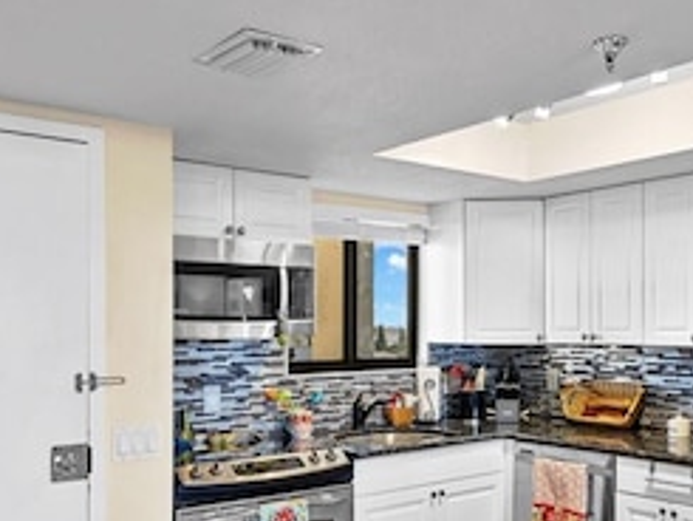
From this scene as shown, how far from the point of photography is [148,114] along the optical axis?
2.92 metres

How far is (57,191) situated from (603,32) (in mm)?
1820

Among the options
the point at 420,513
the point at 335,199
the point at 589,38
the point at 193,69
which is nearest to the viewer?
the point at 589,38

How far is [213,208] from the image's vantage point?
3613 millimetres

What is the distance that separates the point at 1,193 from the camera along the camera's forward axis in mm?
2732

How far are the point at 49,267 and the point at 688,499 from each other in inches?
104

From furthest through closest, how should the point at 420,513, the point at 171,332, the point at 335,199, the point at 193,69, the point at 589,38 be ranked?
the point at 335,199, the point at 420,513, the point at 171,332, the point at 193,69, the point at 589,38

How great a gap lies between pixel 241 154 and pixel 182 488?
4.57 feet

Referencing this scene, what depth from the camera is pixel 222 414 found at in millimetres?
3923

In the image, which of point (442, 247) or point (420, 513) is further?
point (442, 247)

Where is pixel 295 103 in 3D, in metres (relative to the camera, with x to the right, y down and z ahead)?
(-0.15, -0.50, 2.74)

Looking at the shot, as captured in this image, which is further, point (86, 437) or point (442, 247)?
point (442, 247)

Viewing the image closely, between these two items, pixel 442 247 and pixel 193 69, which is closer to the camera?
pixel 193 69

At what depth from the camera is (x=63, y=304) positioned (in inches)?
110

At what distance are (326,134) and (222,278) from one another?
0.82 m

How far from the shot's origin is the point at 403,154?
3560 millimetres

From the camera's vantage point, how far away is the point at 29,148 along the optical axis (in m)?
2.81

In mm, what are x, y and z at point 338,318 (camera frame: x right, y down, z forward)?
(-30, 342, 4532)

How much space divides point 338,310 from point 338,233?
0.43 meters

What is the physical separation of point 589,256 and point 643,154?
842 millimetres

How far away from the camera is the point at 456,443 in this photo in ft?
12.8

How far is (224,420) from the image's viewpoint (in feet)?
12.9

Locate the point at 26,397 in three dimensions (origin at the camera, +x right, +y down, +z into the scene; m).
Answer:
(-1.02, 0.46, 2.70)
